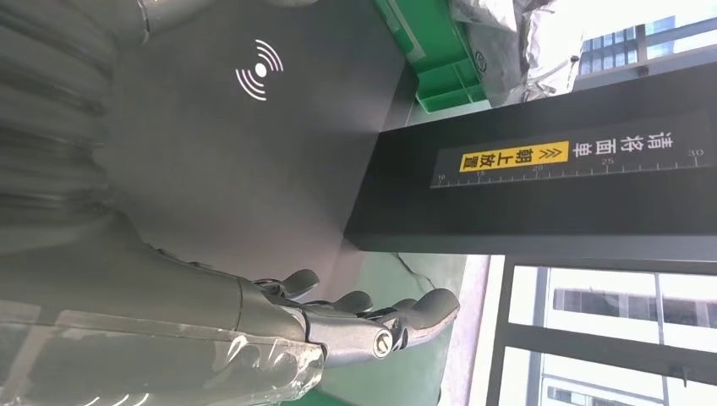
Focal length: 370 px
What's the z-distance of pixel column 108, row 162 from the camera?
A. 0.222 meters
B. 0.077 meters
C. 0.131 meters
A
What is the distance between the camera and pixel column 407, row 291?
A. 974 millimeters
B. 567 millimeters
B
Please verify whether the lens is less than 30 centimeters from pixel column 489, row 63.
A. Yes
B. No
B
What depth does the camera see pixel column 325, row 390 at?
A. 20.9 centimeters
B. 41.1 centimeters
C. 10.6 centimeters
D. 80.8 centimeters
B
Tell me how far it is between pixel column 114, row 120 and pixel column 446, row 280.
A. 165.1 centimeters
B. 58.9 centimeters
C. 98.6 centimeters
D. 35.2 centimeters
B
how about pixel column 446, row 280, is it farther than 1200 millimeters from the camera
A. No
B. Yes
A
